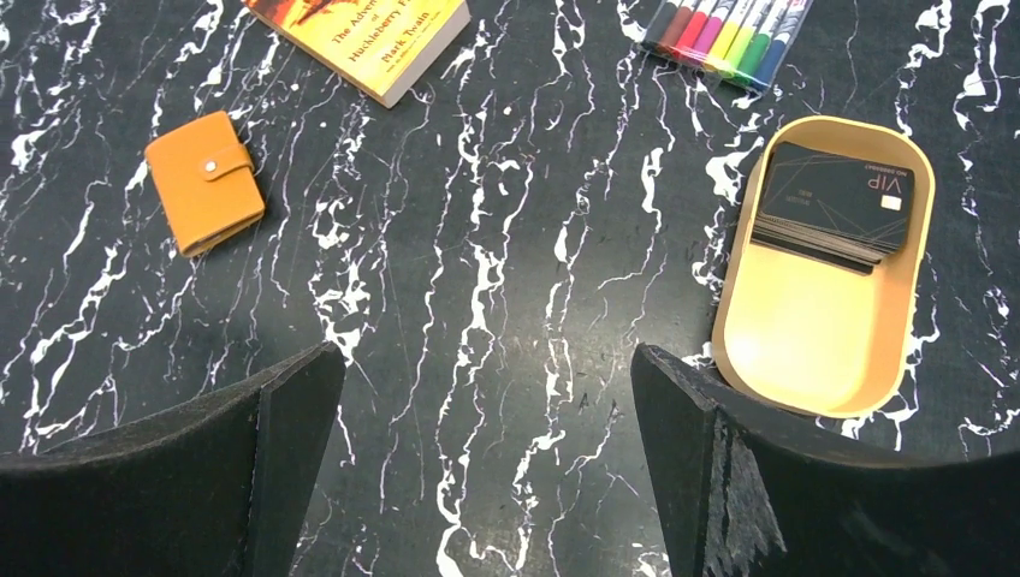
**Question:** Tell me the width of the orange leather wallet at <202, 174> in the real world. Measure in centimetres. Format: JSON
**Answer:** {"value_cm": 7.6}

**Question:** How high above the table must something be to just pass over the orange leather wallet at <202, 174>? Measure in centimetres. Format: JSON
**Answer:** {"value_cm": 2.1}

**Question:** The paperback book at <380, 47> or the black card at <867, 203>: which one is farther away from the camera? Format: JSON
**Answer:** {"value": "paperback book"}

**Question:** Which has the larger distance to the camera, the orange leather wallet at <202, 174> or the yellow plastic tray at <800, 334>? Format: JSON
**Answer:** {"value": "orange leather wallet"}

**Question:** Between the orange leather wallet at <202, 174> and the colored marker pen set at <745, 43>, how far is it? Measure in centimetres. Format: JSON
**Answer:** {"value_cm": 43.3}

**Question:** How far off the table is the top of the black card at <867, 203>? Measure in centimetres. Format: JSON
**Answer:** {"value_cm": 3.5}

